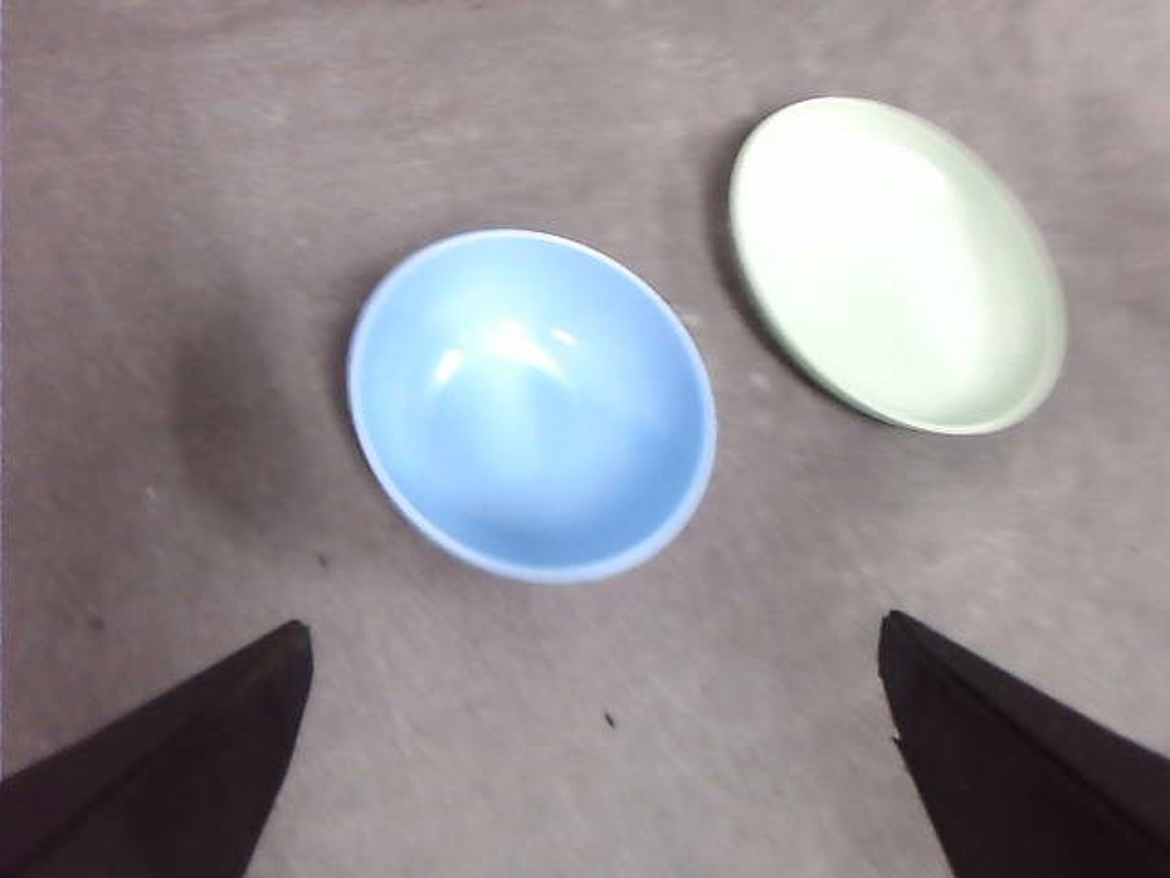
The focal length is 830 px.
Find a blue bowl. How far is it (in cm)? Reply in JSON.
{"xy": [534, 406], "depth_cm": 34.9}
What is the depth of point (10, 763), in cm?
25.5
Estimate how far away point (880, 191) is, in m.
0.481
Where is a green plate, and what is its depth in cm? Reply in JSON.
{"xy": [900, 273], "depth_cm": 46.6}
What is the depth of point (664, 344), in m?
0.343
